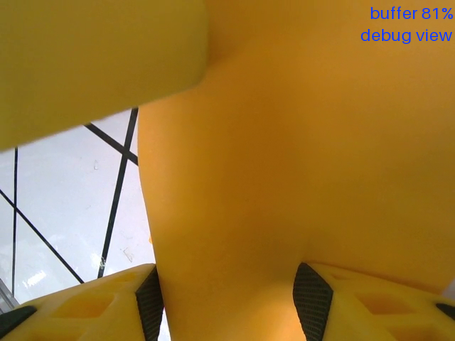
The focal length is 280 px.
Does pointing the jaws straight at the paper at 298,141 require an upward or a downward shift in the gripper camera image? up
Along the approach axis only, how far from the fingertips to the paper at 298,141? about 0.7 centimetres
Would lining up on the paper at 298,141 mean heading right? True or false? true
